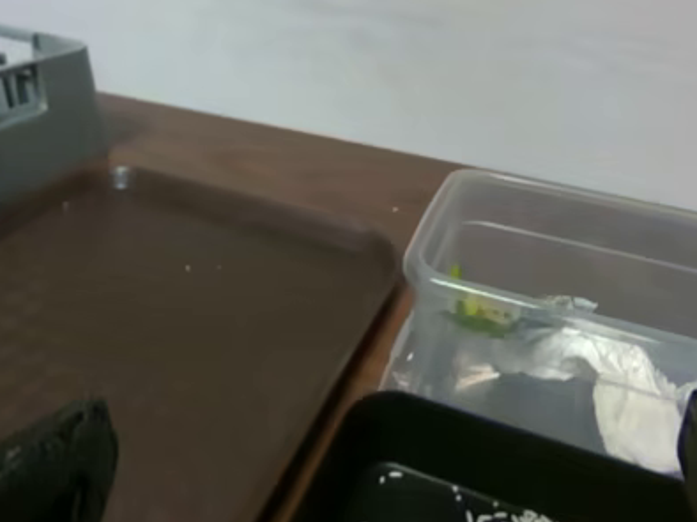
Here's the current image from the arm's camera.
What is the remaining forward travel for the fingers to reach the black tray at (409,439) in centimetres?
about 14.0 centimeters

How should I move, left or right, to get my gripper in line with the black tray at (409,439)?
right

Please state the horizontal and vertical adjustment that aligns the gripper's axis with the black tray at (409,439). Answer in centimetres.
right 1.1 centimeters and down 13.5 centimeters

